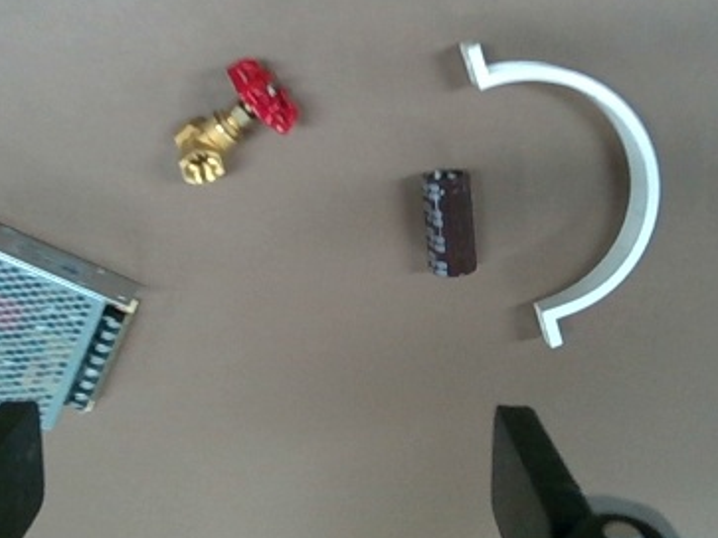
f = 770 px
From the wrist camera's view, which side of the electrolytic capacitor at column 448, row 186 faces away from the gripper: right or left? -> right
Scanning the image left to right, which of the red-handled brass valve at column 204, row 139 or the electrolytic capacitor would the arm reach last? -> the electrolytic capacitor
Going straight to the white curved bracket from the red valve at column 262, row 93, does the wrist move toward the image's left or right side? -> right
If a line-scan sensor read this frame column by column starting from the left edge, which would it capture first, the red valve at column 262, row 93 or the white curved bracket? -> the red valve
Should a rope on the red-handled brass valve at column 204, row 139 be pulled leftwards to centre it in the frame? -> no
